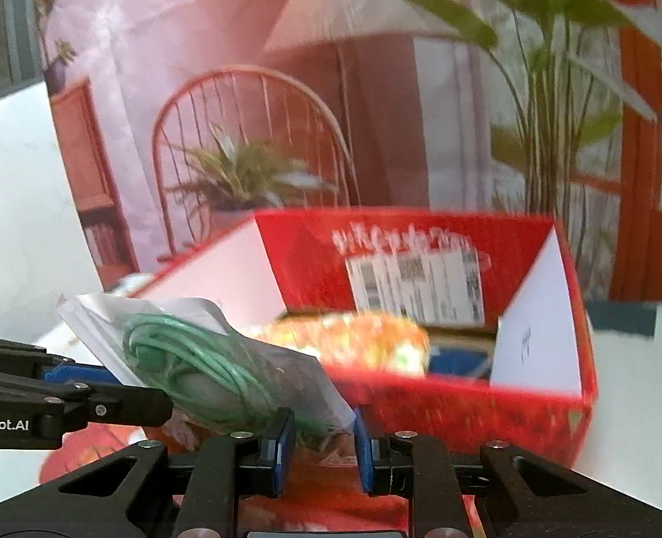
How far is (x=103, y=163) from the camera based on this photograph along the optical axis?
0.813 meters

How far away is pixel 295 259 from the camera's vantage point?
44.2 cm

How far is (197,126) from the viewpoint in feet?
2.260

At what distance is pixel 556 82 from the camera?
448mm

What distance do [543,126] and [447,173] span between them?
15.7 centimetres

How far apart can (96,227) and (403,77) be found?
78.2 centimetres

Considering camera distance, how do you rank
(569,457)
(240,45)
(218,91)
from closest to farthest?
(569,457) → (240,45) → (218,91)

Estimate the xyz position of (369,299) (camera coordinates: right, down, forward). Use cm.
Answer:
(3.9, 3.0, 42.1)

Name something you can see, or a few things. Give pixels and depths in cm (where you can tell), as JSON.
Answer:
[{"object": "red box", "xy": [456, 407], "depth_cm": 16.1}, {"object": "shipping label", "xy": [416, 278], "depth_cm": 39.1}, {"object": "bag", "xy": [209, 368]}]

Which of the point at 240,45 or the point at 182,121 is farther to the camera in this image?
the point at 182,121

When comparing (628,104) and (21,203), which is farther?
(21,203)

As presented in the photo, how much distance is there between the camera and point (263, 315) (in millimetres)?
434

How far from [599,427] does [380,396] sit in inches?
8.60

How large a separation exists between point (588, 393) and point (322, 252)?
313 mm

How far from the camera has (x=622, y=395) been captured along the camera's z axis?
286 millimetres

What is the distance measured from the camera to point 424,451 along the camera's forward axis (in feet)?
0.279

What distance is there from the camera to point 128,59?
0.675 meters

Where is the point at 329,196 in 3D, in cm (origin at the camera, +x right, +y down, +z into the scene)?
(-0.2, -11.4, 65.9)
